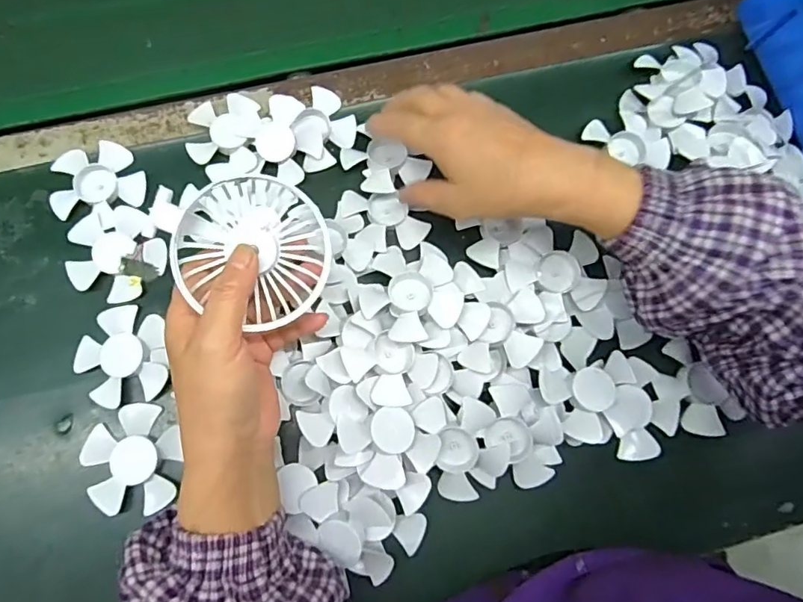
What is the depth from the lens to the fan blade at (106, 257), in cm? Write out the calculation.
Edges: (65, 263), (166, 263)
Actual span parallel to the image plane ≈ 7.8 cm
Span in pixels = 166 − 65 = 101 px
Focal length ≈ 540 px
Depth = focal length × actual span / span in pixels = 540 × 7.8 / 101 = 41.7 cm
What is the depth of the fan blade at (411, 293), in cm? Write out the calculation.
Edges: (358, 295), (464, 295)
Actual span parallel to the image plane ≈ 7.9 cm
Span in pixels = 464 − 358 = 106 px
Depth = focal length × actual span / span in pixels = 540 × 7.9 / 106 = 40.2 cm
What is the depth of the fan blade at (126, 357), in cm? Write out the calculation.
Edges: (116, 307), (116, 409)
Actual span parallel to the image plane ≈ 7.5 cm
Span in pixels = 409 − 307 = 102 px
Depth = focal length × actual span / span in pixels = 540 × 7.5 / 102 = 39.7 cm
